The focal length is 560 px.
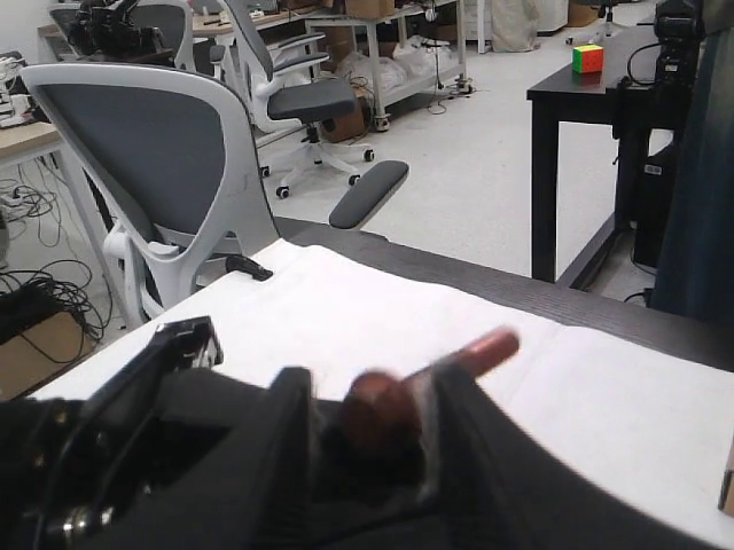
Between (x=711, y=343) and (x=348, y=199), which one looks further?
(x=348, y=199)

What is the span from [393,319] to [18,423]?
1.630ft

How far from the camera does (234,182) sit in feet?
3.16

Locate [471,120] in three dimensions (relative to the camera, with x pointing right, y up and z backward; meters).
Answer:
(0.642, 0.785, -3.463)

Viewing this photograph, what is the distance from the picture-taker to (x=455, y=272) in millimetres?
679

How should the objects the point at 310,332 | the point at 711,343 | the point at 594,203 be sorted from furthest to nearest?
the point at 594,203 > the point at 310,332 > the point at 711,343

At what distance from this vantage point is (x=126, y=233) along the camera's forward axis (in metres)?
1.22

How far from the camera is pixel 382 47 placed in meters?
3.72

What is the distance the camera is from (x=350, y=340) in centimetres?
58.7

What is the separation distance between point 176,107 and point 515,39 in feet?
15.06

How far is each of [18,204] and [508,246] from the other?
263.4cm

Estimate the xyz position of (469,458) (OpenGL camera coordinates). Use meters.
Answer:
(0.016, -0.032, -0.086)

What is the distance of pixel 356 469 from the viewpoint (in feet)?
0.43

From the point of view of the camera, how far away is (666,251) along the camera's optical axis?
1.21m

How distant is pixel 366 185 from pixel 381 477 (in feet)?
3.41

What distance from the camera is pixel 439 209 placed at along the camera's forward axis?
8.072ft

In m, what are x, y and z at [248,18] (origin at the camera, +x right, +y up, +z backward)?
(-0.552, 1.063, -2.618)

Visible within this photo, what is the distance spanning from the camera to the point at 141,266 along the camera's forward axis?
123.4cm

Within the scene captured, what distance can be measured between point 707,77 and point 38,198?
3184 mm

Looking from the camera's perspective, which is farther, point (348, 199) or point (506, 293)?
point (348, 199)

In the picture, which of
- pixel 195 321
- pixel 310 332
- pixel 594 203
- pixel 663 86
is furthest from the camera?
pixel 594 203

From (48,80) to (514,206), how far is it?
1.83 meters

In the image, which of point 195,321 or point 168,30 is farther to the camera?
point 168,30
